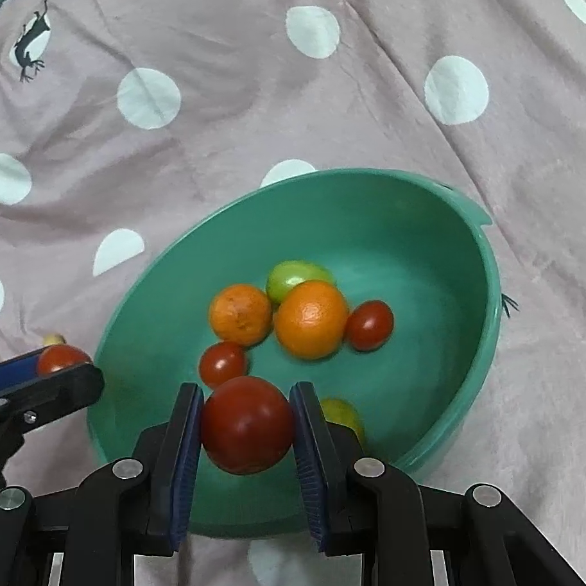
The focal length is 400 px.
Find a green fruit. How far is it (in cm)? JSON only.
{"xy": [289, 273], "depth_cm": 25.6}
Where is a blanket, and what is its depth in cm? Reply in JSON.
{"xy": [432, 15], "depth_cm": 28.3}
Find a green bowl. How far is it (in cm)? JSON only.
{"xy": [396, 238], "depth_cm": 22.2}
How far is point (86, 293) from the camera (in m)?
0.409
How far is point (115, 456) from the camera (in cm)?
16.5
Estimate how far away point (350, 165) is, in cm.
36.6
